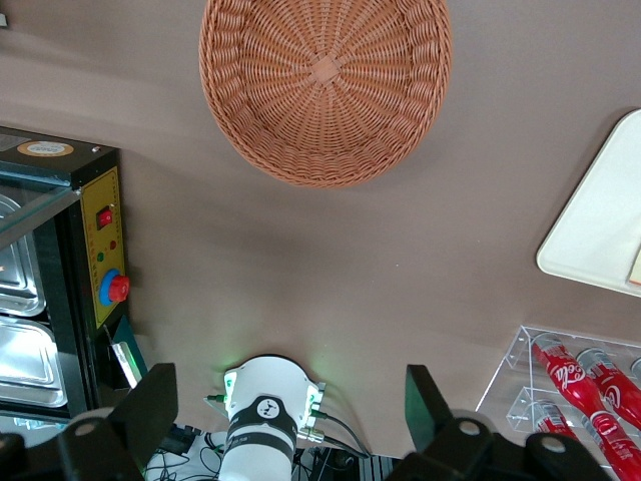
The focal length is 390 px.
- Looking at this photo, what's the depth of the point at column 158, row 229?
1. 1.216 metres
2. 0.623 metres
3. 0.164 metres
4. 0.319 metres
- 2.
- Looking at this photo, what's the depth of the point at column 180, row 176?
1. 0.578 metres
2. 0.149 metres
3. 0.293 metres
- 1.
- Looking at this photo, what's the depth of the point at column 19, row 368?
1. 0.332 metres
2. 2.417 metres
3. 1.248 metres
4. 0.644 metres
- 4.
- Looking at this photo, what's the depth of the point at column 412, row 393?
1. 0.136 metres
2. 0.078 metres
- 1.
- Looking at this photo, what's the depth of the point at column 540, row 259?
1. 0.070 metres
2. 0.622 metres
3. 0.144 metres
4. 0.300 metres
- 2.
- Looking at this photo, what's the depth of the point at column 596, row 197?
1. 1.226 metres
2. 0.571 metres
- 2.
